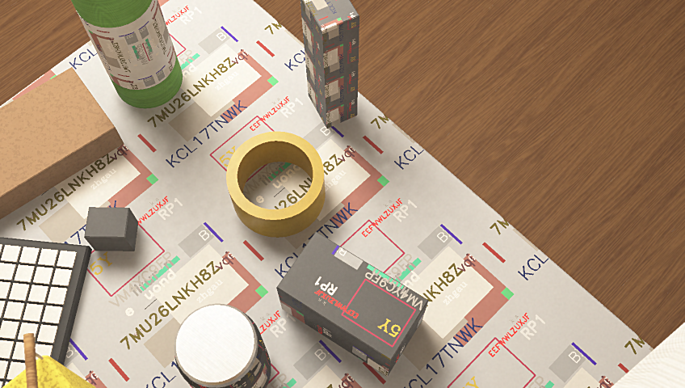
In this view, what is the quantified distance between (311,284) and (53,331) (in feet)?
0.842

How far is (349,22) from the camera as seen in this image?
72.5cm

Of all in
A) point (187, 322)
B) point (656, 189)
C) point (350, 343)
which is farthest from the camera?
point (656, 189)

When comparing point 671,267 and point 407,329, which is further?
point 671,267

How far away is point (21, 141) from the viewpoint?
835 mm

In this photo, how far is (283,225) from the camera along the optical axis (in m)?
0.803

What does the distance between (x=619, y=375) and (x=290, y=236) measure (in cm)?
34.8

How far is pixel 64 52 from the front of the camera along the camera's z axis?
2.041 metres

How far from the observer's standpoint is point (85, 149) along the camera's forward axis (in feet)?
2.750

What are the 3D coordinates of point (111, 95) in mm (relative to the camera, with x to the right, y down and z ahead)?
(-257, -109, 901)

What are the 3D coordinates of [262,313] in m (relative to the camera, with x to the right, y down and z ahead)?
(-0.079, 0.118, 0.798)

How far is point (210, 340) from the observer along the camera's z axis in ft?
2.207

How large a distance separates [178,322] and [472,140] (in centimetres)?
125.9

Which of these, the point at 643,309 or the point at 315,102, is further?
the point at 643,309

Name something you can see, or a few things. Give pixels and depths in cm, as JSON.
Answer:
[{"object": "block", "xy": [111, 229], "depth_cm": 79.3}]

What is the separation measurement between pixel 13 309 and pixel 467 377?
44.3 centimetres

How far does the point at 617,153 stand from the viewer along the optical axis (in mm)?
1918

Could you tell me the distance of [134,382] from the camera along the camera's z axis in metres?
0.771
